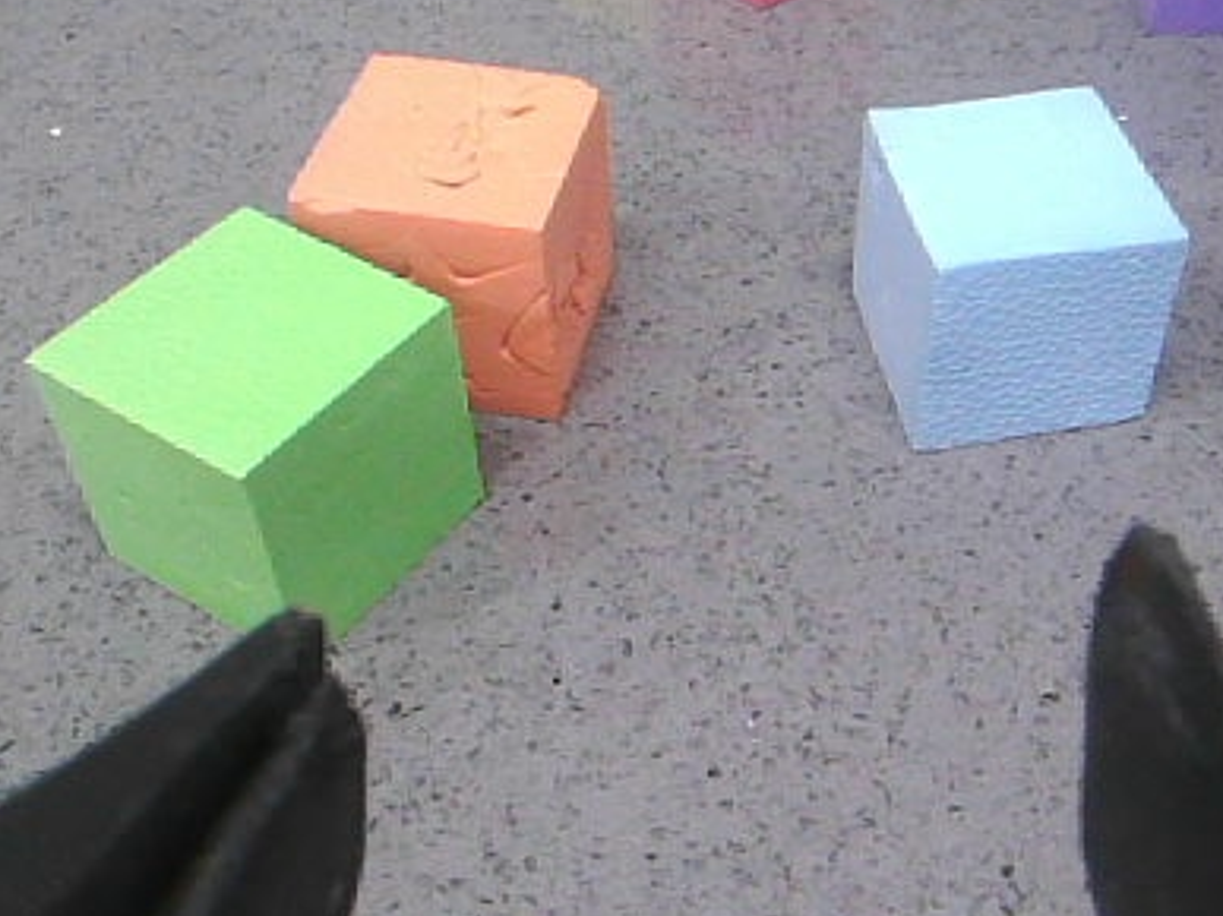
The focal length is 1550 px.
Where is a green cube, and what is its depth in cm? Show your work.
Location: (257, 405)
Edges: (165, 263), (389, 589)
Apparent size = sqrt((389 - 165)^2 + (589 - 263)^2) = 396 px
Actual size ≈ 8.4 cm
Depth = focal length * actual size / apparent size = 1550 * 8.4 / 396 = 32.9 cm
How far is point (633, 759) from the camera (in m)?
0.317
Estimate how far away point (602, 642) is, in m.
0.338
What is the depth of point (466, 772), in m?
0.315
